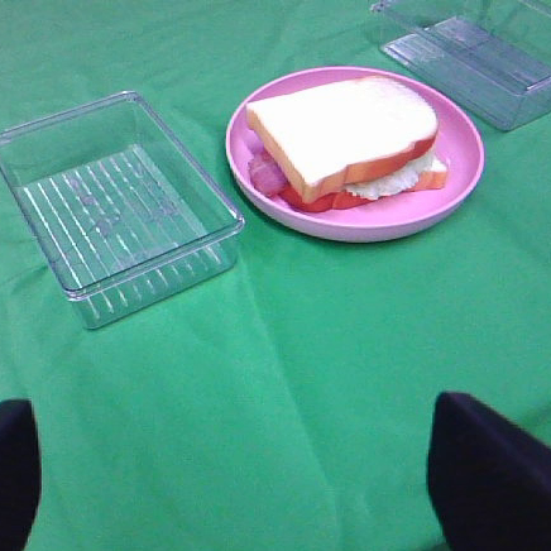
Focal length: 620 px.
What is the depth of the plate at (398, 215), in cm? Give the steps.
Physical size ≈ 20.8 cm
Edge pixels: (226, 154), (483, 154)
Apparent size = 483 − 226 = 257 px
Distance from the camera = focal length × physical size ÷ apparent size = 620 × 20.8 ÷ 257 = 50.2 cm
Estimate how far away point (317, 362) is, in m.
0.42
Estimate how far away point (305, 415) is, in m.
0.39
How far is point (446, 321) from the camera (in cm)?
43.8
